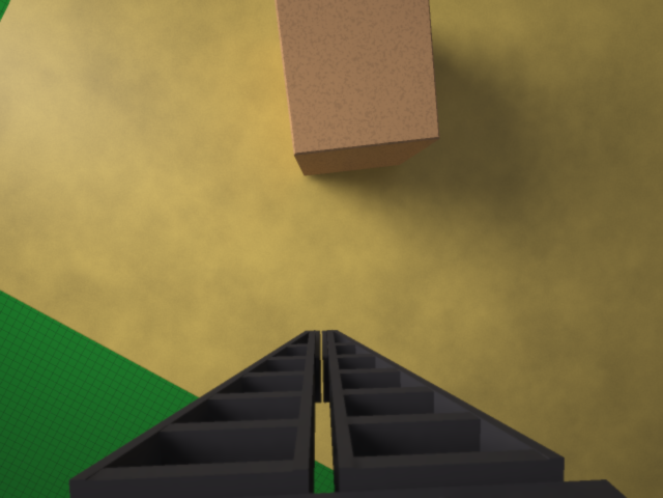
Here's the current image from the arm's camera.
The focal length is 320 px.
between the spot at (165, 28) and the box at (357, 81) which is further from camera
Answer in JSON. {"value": "spot at (165, 28)"}
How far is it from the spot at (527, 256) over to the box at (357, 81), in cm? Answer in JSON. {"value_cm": 17.2}
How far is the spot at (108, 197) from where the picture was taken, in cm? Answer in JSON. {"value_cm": 21.5}
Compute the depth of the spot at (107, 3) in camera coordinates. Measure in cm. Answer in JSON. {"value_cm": 20.2}
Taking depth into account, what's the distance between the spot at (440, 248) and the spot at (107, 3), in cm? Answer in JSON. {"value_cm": 26.6}
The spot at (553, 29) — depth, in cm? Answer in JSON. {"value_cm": 21.1}
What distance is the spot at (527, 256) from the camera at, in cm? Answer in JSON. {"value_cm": 22.6}
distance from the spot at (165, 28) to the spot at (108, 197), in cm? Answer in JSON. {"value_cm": 11.4}
